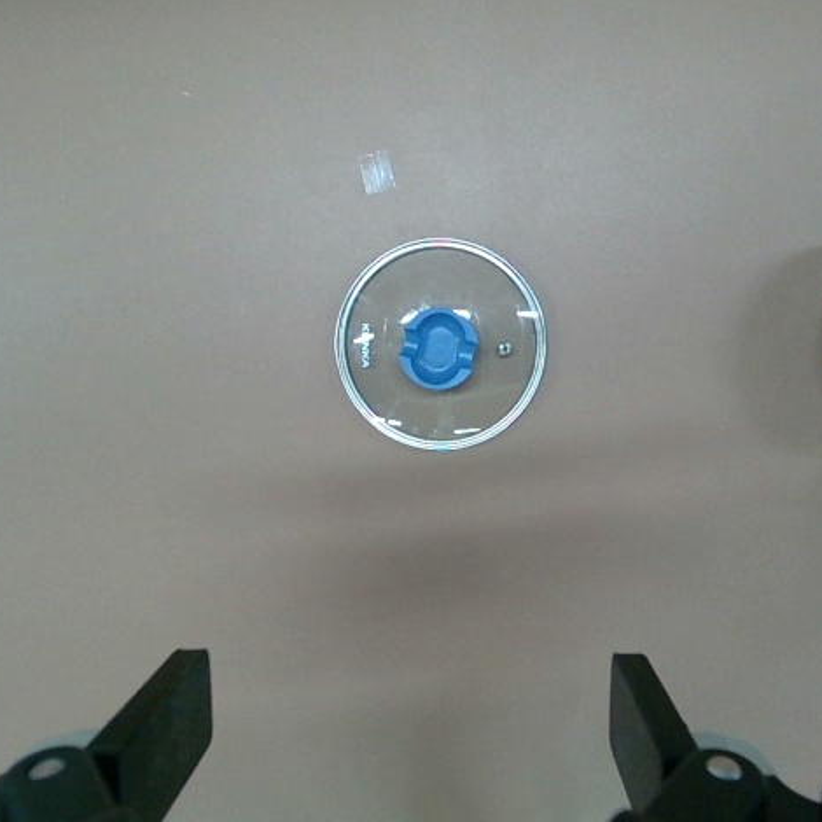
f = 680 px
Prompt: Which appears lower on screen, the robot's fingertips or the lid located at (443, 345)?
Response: In the image, the robot's fingertips appear lower than the lid located at (443, 345).

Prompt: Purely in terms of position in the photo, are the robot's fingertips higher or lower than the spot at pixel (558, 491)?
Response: In the photo, the robot's fingertips appear lower than the spot at pixel (558, 491).

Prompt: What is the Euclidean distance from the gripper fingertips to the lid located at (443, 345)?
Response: The fingertips are 362 mm from the lid located at (443, 345).

